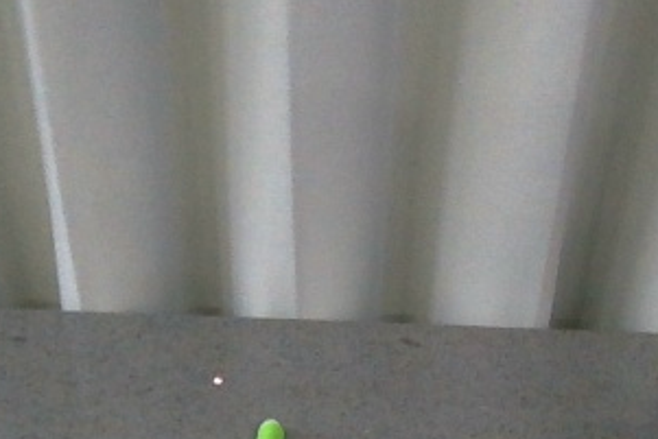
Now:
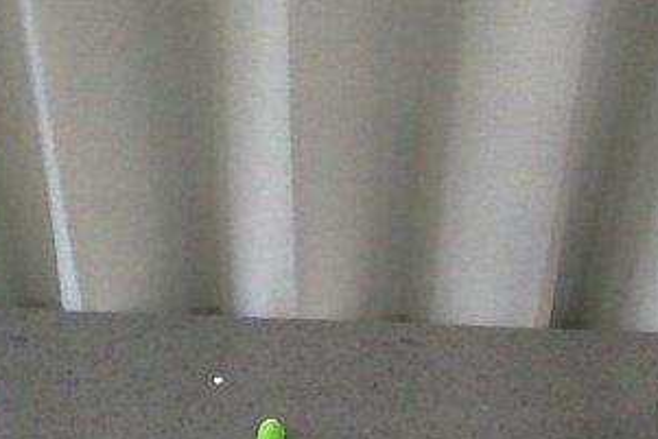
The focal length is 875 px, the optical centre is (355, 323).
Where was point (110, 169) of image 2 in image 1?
[110, 169]
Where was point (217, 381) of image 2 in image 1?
[216, 381]
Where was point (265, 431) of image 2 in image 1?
[265, 432]
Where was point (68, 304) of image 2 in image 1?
[68, 305]
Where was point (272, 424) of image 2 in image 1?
[271, 425]
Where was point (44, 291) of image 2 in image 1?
[44, 292]
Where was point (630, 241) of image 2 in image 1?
[630, 242]
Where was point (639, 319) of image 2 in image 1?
[640, 320]
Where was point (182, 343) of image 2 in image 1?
[182, 344]
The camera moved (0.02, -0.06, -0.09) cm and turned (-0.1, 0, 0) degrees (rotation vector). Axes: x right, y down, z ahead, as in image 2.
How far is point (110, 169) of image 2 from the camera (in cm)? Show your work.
Match in image 1: (110, 169)
Lens distortion: small
With the camera's turn undone = (110, 169) rotated by (0.1, 0, 0) degrees = (110, 167)
Parallax in y = 167 - 169 = -2 px, too small to triangulate
Depth by eye ≈ 60.1 cm
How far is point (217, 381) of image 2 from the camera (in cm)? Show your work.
Match in image 1: (216, 381)
Lens distortion: small
With the camera's turn undone = (216, 381) rotated by (0.1, 0, 0) degrees = (216, 379)
Parallax in y = 379 - 381 = -2 px, too small to triangulate
Depth by eye ≈ 58.9 cm
